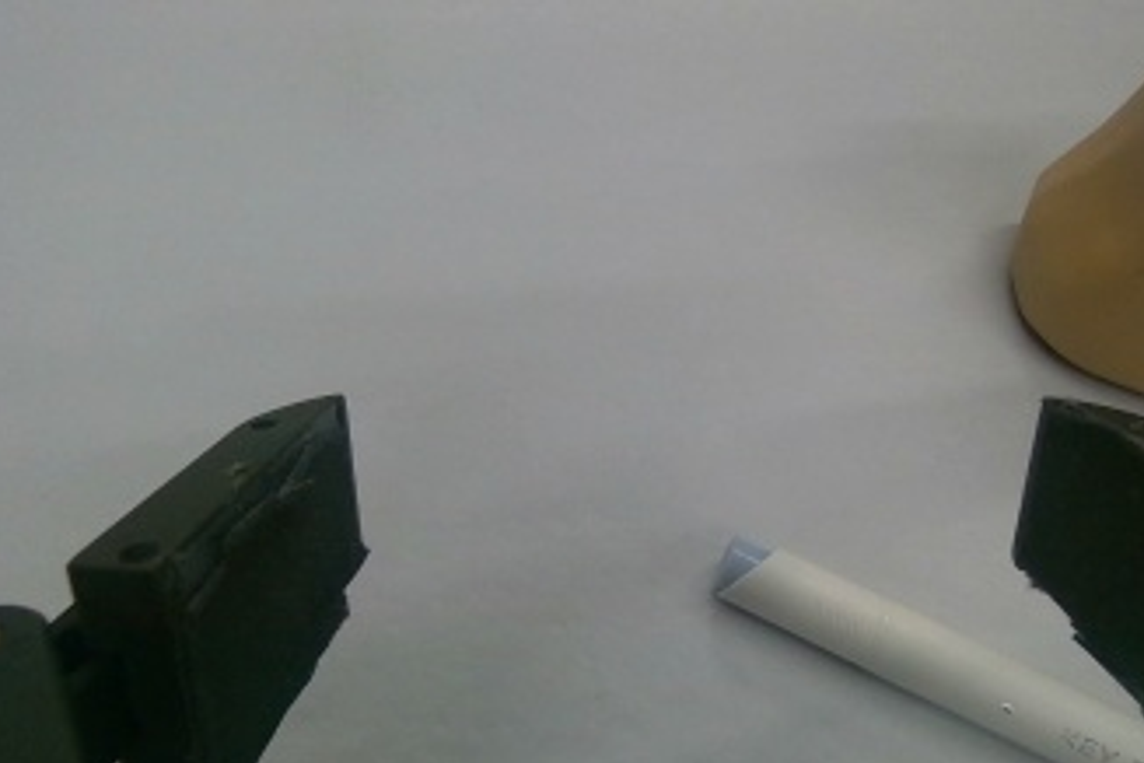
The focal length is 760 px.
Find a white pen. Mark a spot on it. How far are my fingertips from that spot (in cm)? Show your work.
Where the fingertips would meet: at (676, 433), depth ≈ 11.2 cm
White pen: at (977, 684), depth ≈ 13.0 cm
Forward = object depth − fingertip depth = 13.0 − 11.2 = 1.8 cm
Right of the fingertips ≈ 5.3 cm
Down from the fingertips ≈ 4.3 cm
Total distance = √(forward² + right² + down²) = √(1.8² + 5.3² + 4.3²) = 7.1 cm
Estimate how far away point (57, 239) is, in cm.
16.5
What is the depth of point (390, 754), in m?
0.119
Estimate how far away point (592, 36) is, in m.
0.238
